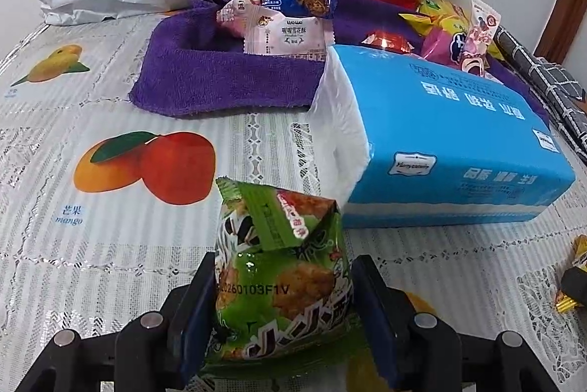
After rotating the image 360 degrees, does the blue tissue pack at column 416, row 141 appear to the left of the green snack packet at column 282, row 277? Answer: no
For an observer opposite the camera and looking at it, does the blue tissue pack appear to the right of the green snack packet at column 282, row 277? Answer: no
